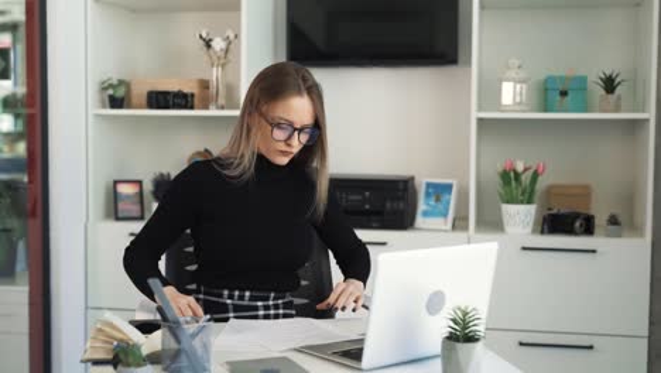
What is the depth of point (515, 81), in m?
3.654
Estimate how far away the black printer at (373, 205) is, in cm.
363.3
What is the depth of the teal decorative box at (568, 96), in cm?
370.1
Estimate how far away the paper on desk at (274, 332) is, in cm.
209.8
